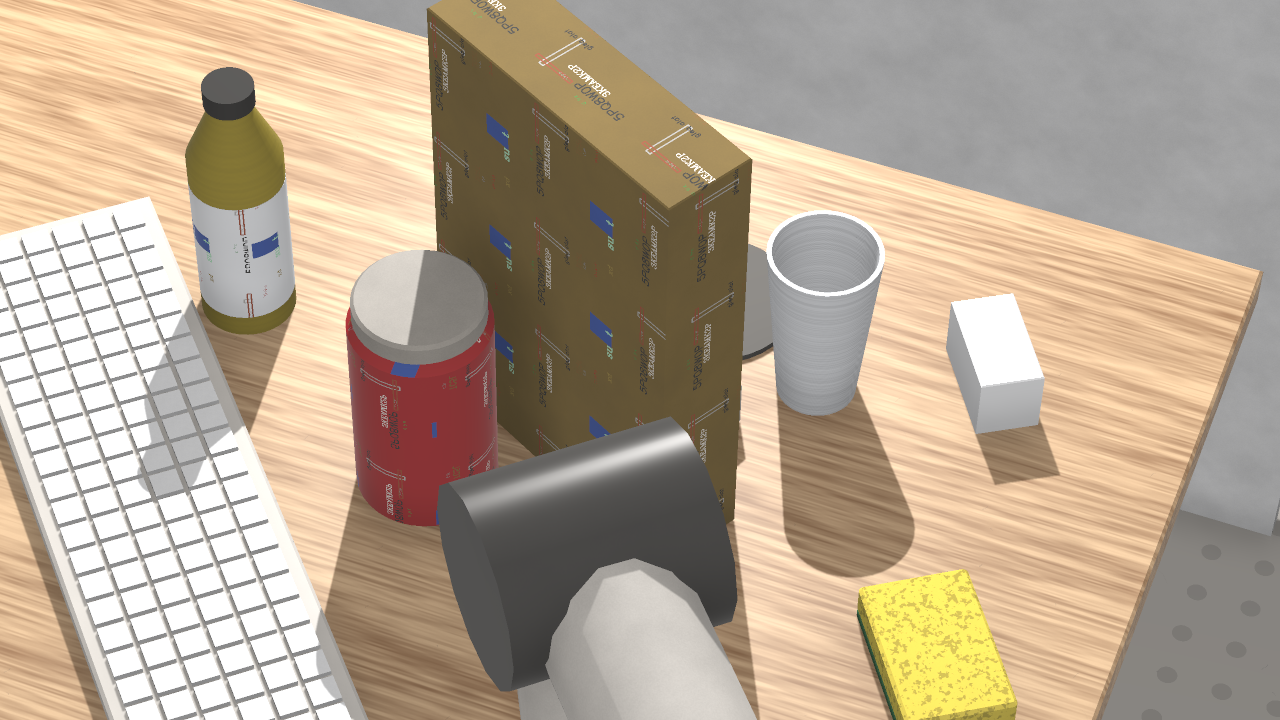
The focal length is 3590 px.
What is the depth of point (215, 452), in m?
2.051
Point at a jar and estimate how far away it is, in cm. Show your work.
Pixel: (420, 381)
Opposite edges: (350, 390), (495, 385)
Apparent span = sqrt((495 - 350)^2 + (390 - 385)^2) = 145 px
Physical span ≈ 8.0 cm
Distance = focal length * physical span / apparent span = 3590 * 8.0 / 145 = 198.1 cm
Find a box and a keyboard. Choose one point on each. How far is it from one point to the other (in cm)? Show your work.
Box: at (994, 363), depth ≈ 207.0 cm
Keyboard: at (153, 484), depth ≈ 203.5 cm
Difference in the image plane ≈ 48.5 cm
Depth difference = 207.0 - 203.5 = 3.5 cm
Distance = sqrt(difference in the image plane^2 + depth difference^2) = sqrt(48.5^2 + 3.5^2) = 48.6 cm
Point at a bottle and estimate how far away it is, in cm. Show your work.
Pixel: (239, 209)
Opposite edges: (190, 205), (287, 195)
Apparent span = sqrt((287 - 190)^2 + (205 - 195)^2) = 98 px
Physical span ≈ 5.6 cm
Distance = focal length * physical span / apparent span = 3590 * 5.6 / 98 = 205.1 cm
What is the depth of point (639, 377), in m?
1.920
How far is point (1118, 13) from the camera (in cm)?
256.0
